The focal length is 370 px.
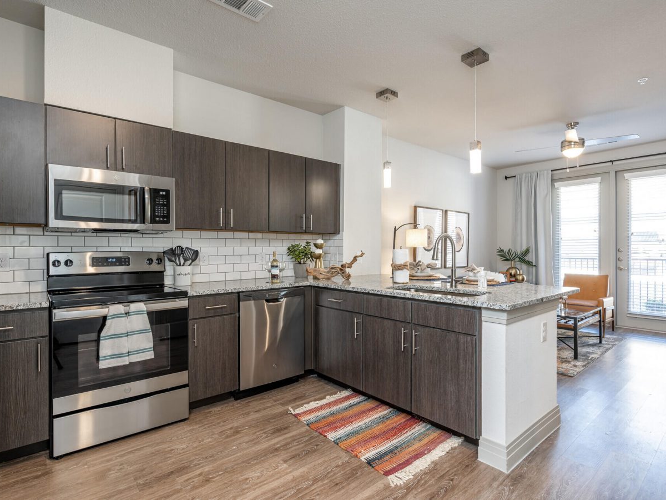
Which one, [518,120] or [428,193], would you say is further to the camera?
[428,193]

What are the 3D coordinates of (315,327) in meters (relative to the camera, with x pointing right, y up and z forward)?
(-0.16, -0.71, 3.45)

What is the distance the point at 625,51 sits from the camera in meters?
2.85

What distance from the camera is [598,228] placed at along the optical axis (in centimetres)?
601

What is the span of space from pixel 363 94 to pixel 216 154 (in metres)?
1.61

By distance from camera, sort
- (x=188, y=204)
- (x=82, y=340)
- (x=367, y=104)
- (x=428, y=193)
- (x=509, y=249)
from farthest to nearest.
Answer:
(x=509, y=249) > (x=428, y=193) > (x=367, y=104) > (x=188, y=204) > (x=82, y=340)

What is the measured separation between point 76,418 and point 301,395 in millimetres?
1550

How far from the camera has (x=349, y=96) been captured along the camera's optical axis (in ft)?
12.5

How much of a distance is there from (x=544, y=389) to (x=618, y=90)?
119 inches

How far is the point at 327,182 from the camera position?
3941mm

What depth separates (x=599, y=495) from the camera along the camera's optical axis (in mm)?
1863

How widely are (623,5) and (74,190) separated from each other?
3648 mm

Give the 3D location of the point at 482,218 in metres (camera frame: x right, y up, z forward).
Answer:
(2.79, 0.60, 7.00)

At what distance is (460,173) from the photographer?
21.3 feet

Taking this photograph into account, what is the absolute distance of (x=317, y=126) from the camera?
4.33 metres

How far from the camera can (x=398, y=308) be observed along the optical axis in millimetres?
2648

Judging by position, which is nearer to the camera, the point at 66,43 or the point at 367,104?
the point at 66,43

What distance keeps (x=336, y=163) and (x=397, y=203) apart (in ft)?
5.16

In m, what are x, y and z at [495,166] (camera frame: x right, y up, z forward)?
(3.07, 1.58, 7.08)

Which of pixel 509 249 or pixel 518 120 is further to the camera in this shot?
pixel 509 249

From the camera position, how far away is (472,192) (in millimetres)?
6761

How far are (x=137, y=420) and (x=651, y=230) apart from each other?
6.86 meters

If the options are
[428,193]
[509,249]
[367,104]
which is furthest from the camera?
[509,249]
